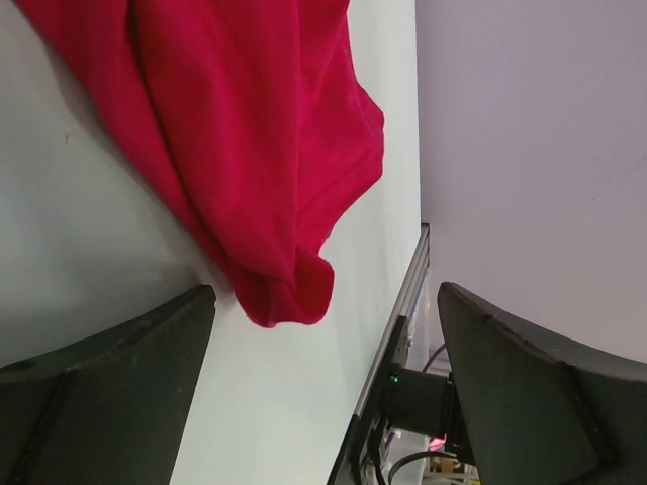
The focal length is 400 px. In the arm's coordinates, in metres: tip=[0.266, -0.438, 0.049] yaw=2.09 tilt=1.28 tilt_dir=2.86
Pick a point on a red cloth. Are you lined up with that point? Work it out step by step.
Red cloth: pixel (235, 103)
Going straight down, the gripper lands at: (295, 289)
Gap right in the picture ~ -0.017 m
Gap up in the picture ~ 0.067 m
Picture right, in the arm's axes = (cos(yaw), sin(yaw)) = (cos(2.09), sin(2.09)) = (-0.496, 0.868)
Picture up, in the arm's axes = (-sin(yaw), cos(yaw)) = (-0.868, -0.496)
Move = gap right * picture right + gap up * picture up = -0.017 * (-0.496, 0.868) + 0.067 * (-0.868, -0.496) = (-0.050, -0.048) m
Target = tip + move = (0.266, -0.438) + (-0.050, -0.048) = (0.216, -0.486) m
Distance to move = sqrt((-0.050)**2 + (-0.048)**2) = 0.069 m
Lined up (within 0.02 m)? 0.069 >= 0.02, so no
